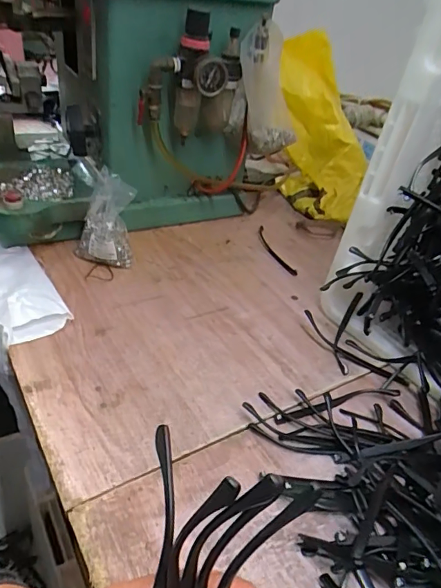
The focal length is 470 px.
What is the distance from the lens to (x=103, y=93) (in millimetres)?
653

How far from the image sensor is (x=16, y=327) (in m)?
0.499

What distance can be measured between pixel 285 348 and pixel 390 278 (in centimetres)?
13.9

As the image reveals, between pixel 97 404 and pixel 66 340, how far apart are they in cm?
9.9

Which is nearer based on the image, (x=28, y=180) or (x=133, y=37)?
(x=133, y=37)

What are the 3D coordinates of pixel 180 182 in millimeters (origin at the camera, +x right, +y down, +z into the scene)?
(-60, -167, 710)

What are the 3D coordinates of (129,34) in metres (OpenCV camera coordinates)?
(-0.108, -0.307, 0.559)

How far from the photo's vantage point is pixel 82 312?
1.785 ft

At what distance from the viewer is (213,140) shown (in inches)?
26.13

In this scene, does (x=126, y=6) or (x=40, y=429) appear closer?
(x=40, y=429)

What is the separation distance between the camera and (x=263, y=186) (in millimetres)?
862

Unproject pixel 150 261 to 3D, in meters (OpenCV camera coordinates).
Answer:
(-0.096, -0.044, 0.645)

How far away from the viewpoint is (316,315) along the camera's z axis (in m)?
0.596

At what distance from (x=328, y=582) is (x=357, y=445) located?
12.6 centimetres

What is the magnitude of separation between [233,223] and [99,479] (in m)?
0.484

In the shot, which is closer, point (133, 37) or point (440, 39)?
point (440, 39)

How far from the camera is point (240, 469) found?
40.6 cm

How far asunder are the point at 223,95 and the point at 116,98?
139 millimetres

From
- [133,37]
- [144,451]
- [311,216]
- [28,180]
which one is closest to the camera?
[144,451]

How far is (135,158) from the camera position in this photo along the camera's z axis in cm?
65.8

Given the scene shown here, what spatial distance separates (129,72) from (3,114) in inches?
9.31

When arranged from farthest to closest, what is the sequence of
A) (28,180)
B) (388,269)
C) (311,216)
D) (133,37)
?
(311,216), (28,180), (133,37), (388,269)

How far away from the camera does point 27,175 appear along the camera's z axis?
0.660 metres
